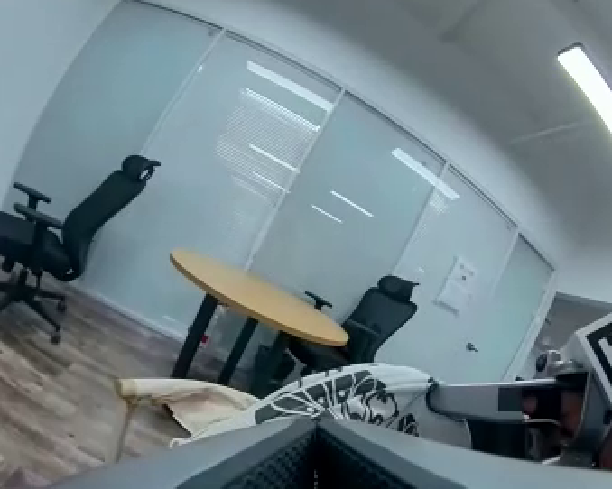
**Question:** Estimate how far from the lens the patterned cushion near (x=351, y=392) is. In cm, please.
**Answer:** roughly 17.5 centimeters

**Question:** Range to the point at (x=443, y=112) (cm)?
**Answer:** roughly 229.0 centimeters

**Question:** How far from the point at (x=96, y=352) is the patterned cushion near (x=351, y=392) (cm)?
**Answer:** roughly 170.5 centimeters

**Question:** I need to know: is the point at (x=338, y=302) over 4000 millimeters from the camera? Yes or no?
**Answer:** no

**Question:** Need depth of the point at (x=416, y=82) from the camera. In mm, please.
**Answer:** roughly 2249 millimeters

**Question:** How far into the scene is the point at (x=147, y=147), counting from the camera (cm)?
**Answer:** roughly 191.3 centimeters

